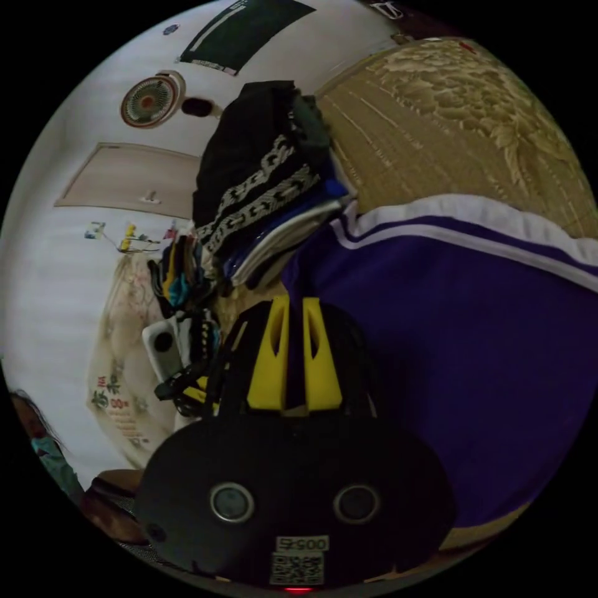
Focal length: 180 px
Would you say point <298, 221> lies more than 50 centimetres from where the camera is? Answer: No.
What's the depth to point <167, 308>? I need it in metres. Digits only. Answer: 0.689
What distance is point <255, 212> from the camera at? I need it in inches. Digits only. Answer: 8.0
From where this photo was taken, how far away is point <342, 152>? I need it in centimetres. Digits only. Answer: 22.9
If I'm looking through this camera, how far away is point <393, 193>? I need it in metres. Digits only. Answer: 0.175
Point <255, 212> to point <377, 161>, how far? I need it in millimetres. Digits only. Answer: 187
